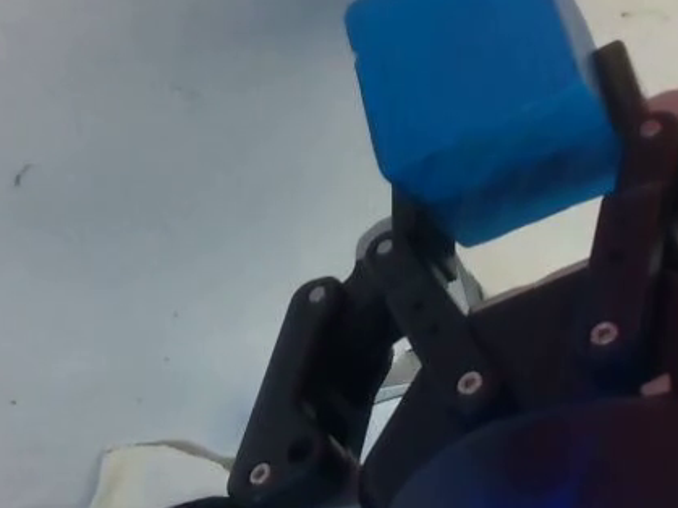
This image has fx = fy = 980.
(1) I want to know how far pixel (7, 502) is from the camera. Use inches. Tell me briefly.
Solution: The range from the camera to pixel (7, 502) is 27.1 in.
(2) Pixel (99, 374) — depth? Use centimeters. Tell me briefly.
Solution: From where the picture was taken, pixel (99, 374) is about 53.0 cm away.
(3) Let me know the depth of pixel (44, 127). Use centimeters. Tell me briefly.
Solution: The estimated depth of pixel (44, 127) from the camera is 35.5 cm.
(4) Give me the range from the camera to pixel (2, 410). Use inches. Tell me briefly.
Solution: Pixel (2, 410) appears at a camera distance of 22.0 in.
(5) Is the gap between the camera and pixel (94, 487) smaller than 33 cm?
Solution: No
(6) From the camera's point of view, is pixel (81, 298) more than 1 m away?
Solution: No
